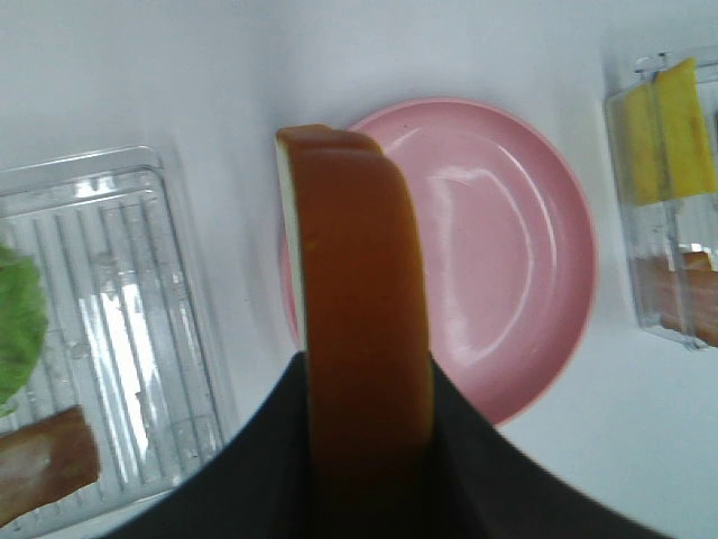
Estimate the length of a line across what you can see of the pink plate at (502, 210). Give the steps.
True size ~ 19.4 cm
Edge pixels: (445, 99), (547, 384)
Size in pixels = sqrt((547 - 445)**2 + (384 - 99)**2) = 303 px
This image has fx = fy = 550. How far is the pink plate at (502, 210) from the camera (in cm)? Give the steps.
Depth = focal length * true size / size in pixels = 550 * 19.4 / 303 = 35.2 cm
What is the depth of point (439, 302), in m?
0.37
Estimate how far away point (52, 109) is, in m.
0.31
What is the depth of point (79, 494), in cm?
31.0
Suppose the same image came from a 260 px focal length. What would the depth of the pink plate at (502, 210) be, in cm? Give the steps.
Depth = focal length * true size / size in pixels = 260 * 19.4 / 303 = 16.6 cm
